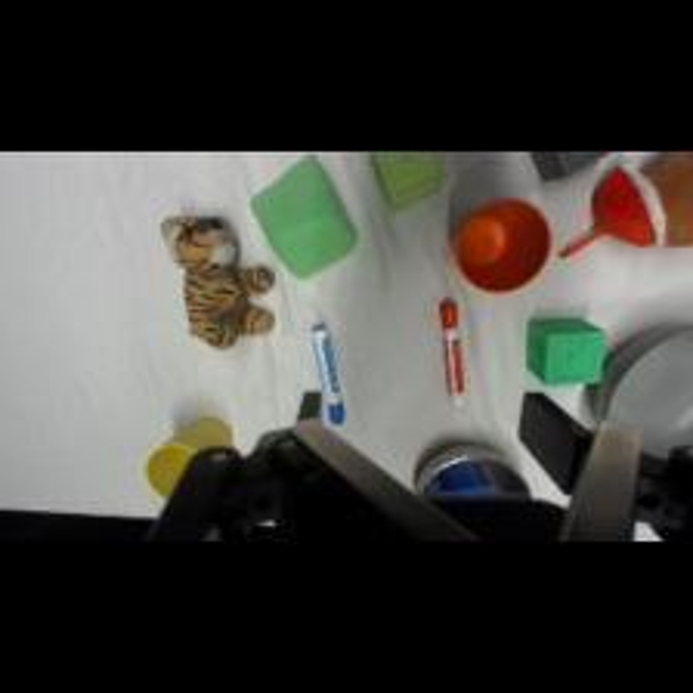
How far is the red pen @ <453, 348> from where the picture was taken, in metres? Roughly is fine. 0.42 metres
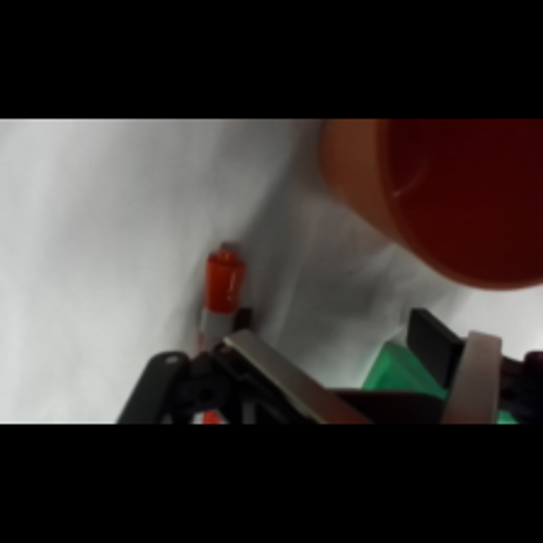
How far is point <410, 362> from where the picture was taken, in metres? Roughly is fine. 0.16 metres
